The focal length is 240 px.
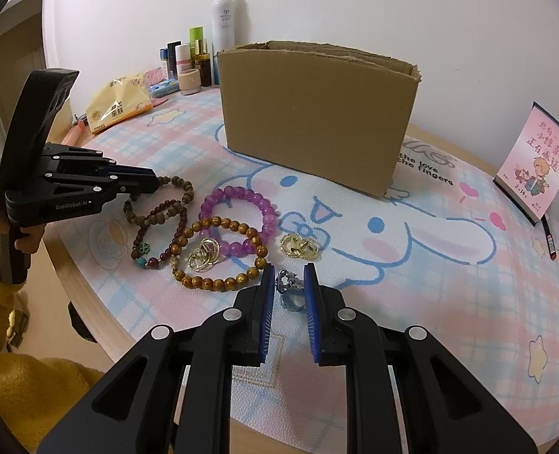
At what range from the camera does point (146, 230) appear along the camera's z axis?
0.572 feet

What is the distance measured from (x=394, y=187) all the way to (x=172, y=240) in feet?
0.70

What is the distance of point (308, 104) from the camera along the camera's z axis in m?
0.17

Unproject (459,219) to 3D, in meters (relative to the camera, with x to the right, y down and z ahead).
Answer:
(0.188, -0.005, 0.193)

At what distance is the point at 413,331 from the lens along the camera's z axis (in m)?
0.07

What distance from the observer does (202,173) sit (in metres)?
0.22

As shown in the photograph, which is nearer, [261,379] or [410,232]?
[261,379]

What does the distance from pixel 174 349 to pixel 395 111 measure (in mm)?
186

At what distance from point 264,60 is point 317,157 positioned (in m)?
0.10

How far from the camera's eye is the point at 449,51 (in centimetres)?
22.7

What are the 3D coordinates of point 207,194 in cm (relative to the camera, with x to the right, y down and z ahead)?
(-6.6, -2.9, 20.5)

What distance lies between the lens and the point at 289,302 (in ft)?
0.47

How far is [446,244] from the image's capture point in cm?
17.3

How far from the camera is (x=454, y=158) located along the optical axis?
0.27 meters

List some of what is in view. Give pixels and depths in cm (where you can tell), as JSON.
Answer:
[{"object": "small silver ring", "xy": [288, 281]}, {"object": "open cardboard box", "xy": [319, 114], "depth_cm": 16.9}]

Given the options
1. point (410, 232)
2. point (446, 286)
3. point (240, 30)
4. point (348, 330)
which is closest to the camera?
point (348, 330)

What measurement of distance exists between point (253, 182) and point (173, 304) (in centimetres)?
13.1

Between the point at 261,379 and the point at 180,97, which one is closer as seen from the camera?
the point at 261,379
